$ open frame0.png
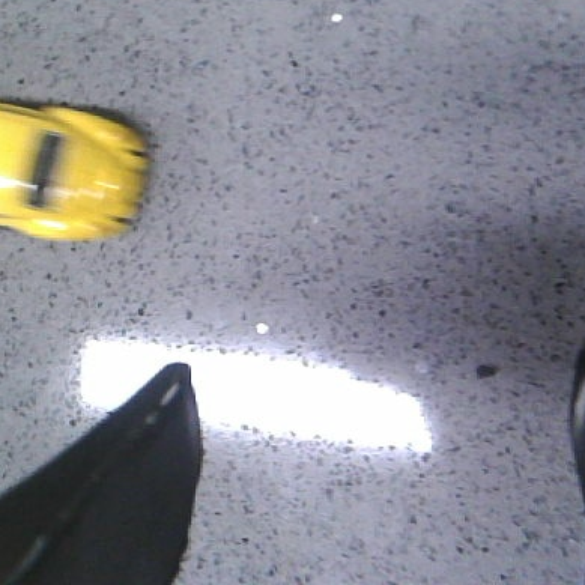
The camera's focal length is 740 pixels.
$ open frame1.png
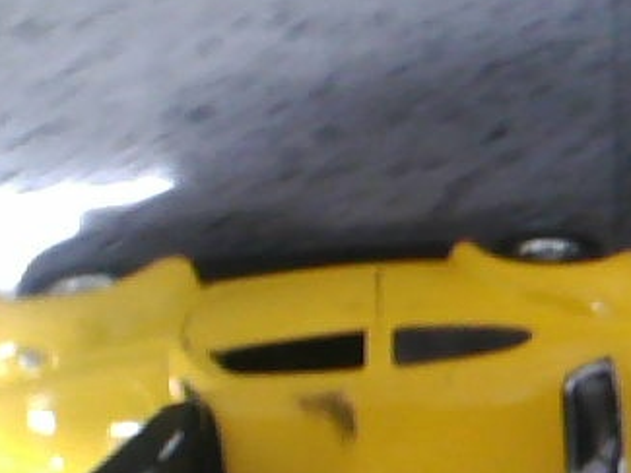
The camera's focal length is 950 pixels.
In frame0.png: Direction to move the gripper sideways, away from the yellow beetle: right.
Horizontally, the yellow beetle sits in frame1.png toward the right.
